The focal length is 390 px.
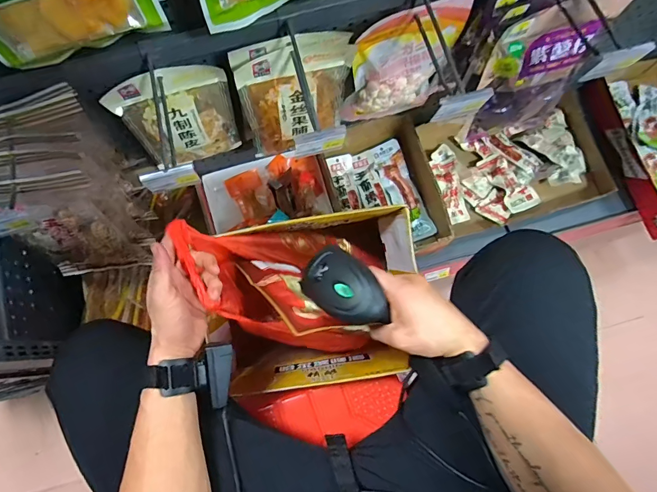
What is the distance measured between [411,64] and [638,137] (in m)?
0.71

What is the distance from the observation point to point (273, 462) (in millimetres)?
396

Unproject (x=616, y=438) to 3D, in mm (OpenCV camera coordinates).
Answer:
(905, 616, 1287)

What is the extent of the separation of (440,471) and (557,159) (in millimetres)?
819

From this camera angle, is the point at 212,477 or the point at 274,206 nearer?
the point at 212,477

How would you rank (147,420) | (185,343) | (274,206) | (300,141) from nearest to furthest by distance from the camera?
(147,420) → (185,343) → (300,141) → (274,206)

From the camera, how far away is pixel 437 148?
0.98 m

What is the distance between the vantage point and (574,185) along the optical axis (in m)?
0.96

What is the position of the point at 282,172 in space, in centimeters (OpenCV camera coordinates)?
(-11.4, -17.3, 92.0)

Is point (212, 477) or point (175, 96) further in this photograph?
point (175, 96)

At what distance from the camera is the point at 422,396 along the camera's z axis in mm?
445

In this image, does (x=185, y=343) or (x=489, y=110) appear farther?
(x=489, y=110)

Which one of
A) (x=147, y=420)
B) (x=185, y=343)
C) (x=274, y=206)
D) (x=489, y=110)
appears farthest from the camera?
(x=274, y=206)

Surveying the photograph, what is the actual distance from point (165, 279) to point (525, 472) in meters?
0.39

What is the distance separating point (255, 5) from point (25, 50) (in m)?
0.24

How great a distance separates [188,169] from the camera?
0.43 metres

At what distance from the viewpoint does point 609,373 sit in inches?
50.80

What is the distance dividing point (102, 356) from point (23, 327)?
27.3 centimetres

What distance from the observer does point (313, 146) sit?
48.2 cm

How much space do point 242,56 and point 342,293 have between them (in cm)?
37.5

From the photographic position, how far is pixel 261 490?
1.232 feet

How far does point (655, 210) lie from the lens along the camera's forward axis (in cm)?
93.2

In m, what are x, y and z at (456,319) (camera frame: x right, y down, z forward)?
(0.128, 0.076, 0.403)
